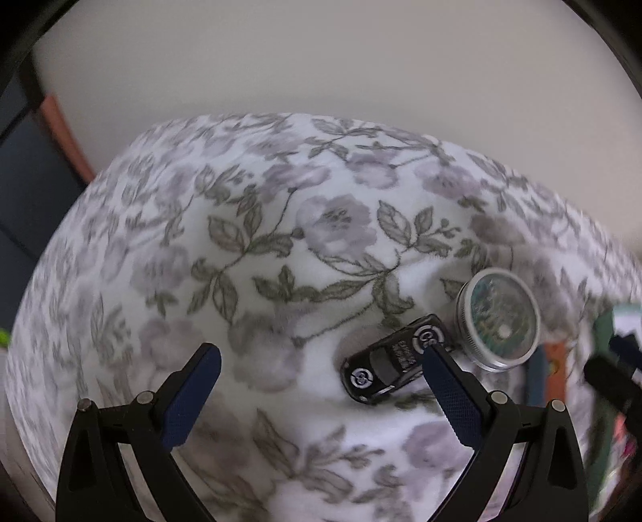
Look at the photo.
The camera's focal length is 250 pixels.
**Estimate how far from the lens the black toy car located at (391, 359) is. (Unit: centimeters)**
12.5 cm, roughly.

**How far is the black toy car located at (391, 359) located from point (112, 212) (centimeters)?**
Best guess: 37.5 cm.

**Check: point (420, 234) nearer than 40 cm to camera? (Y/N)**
Y

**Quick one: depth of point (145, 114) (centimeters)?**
The camera is 38.5 cm from point (145, 114).

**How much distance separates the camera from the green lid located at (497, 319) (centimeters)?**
12.6 cm, roughly.

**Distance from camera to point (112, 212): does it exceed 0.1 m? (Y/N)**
Y

